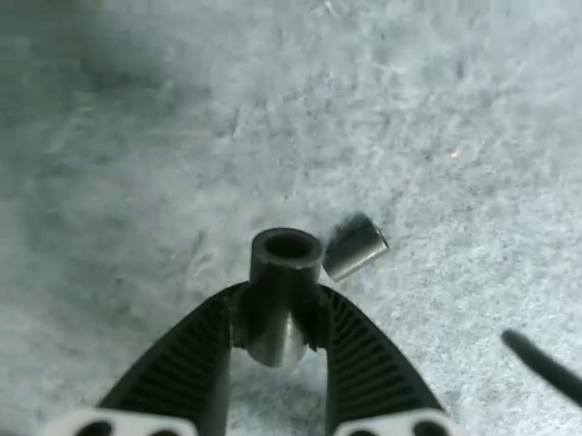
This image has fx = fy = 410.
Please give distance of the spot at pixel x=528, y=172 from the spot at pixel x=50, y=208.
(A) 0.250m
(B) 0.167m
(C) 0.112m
(A)

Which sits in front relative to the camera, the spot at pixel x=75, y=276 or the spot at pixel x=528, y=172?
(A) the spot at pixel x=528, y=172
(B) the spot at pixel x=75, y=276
(A)

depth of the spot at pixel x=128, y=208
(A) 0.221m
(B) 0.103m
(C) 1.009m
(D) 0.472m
(A)

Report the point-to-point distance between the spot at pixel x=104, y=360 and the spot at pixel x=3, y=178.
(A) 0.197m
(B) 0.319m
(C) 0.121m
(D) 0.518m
(C)

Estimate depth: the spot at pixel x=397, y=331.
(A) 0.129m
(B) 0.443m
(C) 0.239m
(C)

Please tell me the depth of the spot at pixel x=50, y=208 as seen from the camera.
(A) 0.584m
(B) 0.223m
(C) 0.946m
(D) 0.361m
(B)

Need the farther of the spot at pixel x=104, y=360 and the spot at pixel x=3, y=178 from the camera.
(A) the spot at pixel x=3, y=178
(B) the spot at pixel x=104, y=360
(B)

